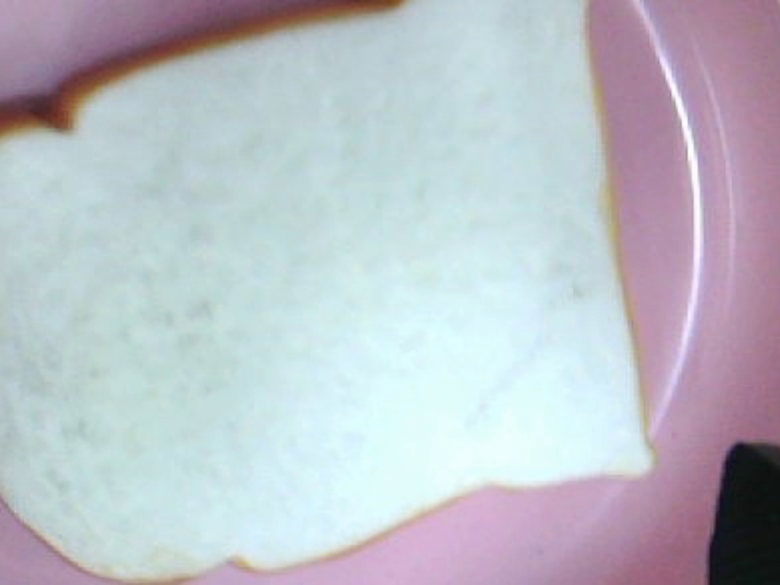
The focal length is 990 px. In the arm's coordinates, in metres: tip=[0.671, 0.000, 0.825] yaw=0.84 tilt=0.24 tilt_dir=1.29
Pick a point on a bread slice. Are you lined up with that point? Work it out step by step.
Bread slice: pixel (285, 303)
Spot straight below the gripper: (229, 335)
Offset right in the image ≈ 0.010 m
Offset up in the image ≈ 0.007 m
Image right, in the arm's axes = (cos(yaw), sin(yaw)) = (cos(0.84), sin(0.84)) = (0.667, 0.745)
Image up, in the arm's axes = (-sin(yaw), cos(yaw)) = (-0.745, 0.667)
Move = offset right * image right + offset up * image up = 0.010 * (0.667, 0.745) + 0.007 * (-0.745, 0.667) = (0.001, 0.012) m
Target = tip + move = (0.671, 0.000) + (0.001, 0.012) = (0.672, 0.012) m
Distance to move = sqrt(0.001^2 + 0.012^2) = 0.012 m
Lined up (within 0.02 m)? 0.012 < 0.02, so yes
